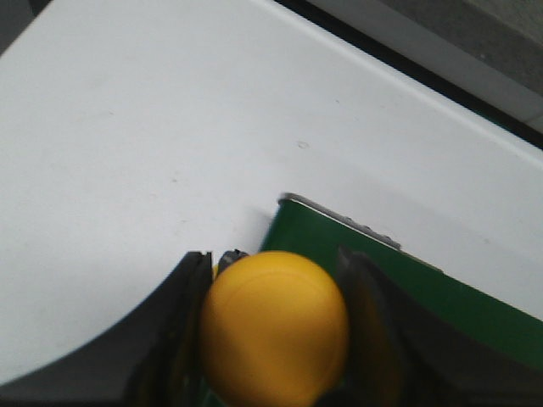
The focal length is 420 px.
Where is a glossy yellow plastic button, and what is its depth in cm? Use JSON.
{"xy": [274, 326], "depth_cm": 9.8}
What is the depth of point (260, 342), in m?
0.097
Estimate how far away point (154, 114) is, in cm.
32.2
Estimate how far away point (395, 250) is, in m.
0.259
